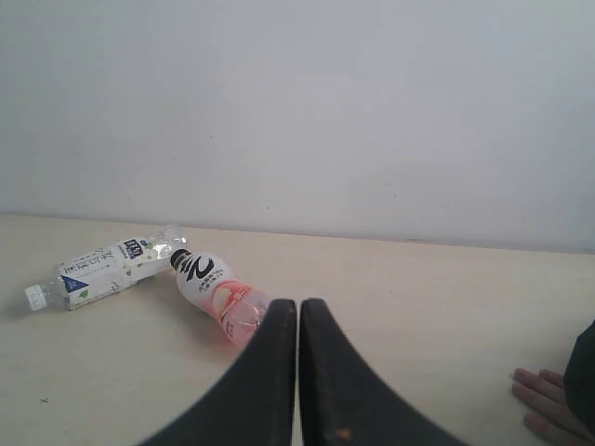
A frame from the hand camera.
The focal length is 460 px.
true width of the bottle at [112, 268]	6.1cm
